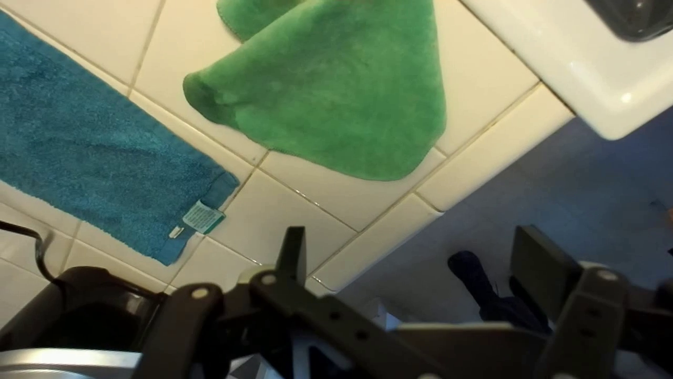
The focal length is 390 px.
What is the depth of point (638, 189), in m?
1.305
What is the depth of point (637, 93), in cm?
24.9
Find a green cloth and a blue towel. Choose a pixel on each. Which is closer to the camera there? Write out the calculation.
Green cloth: at (336, 95), depth: about 27.1 cm
Blue towel: at (105, 147), depth: about 32.6 cm
Comparison: 27.1 < 32.6
Closer: green cloth
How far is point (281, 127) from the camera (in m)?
0.291
